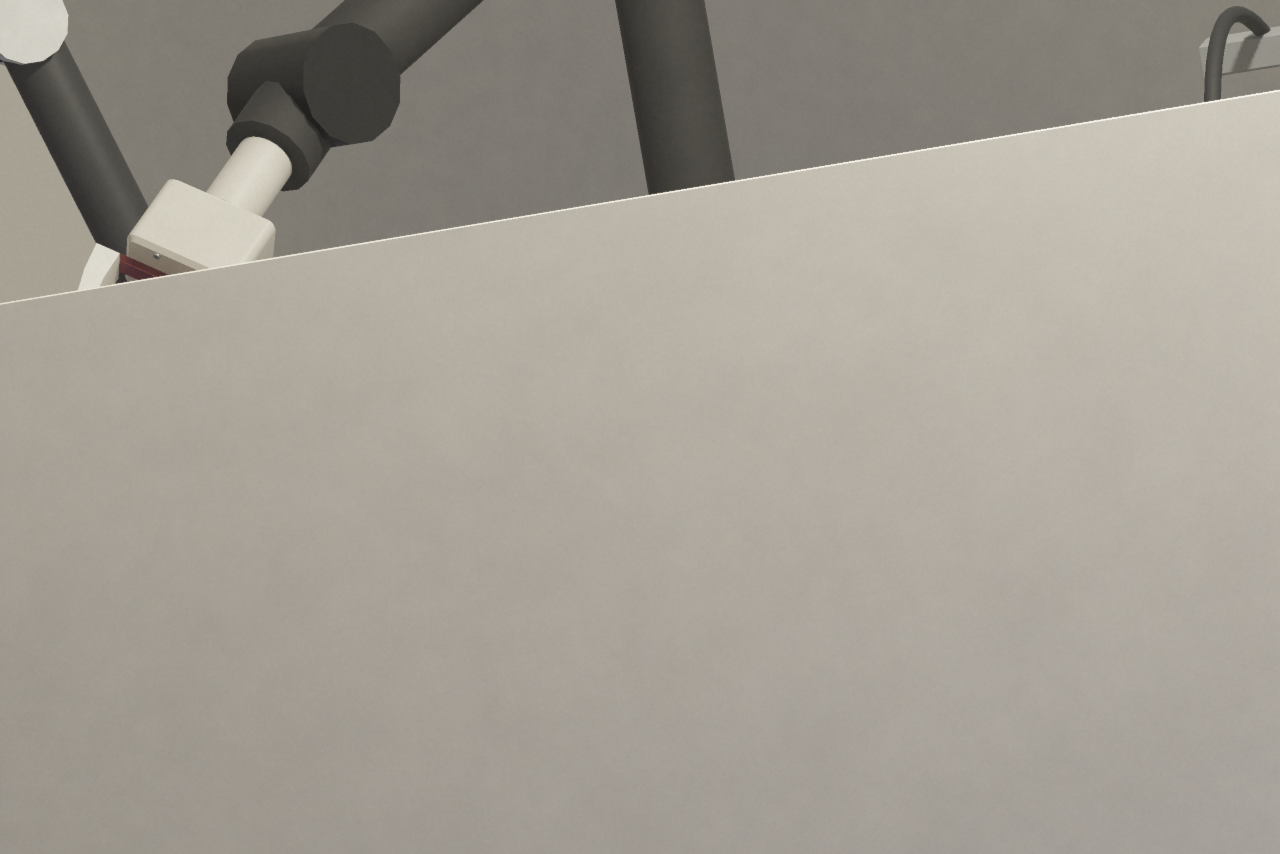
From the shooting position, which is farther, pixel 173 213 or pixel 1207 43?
pixel 1207 43

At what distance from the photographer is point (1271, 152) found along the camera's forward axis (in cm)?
221.9

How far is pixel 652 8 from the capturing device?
2.95m

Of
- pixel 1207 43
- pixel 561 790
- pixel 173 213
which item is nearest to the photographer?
pixel 561 790

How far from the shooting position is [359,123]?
9.161ft

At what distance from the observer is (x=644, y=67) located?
2957mm

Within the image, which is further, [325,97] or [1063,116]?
[1063,116]

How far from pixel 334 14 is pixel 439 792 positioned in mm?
752

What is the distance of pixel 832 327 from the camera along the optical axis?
2.24m

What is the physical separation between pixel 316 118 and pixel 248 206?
3.26 inches

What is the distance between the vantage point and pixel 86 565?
2266 millimetres

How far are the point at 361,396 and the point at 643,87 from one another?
0.76m

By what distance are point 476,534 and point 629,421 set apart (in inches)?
4.21

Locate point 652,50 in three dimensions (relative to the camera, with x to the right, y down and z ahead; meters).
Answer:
(0.009, -0.276, 2.952)

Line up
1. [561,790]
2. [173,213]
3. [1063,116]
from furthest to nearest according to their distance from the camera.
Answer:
[1063,116]
[173,213]
[561,790]

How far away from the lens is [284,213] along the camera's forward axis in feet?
25.85

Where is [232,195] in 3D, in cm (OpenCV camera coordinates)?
(-27.6, -15.7, 273.2)

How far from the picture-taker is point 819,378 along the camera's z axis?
7.351 feet

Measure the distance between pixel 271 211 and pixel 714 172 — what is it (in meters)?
5.00

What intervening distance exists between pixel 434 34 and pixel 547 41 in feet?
14.88

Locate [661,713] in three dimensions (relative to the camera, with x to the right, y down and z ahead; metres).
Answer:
(0.012, 0.161, 2.262)

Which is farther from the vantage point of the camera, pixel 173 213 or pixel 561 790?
pixel 173 213

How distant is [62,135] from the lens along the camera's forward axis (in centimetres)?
287.9
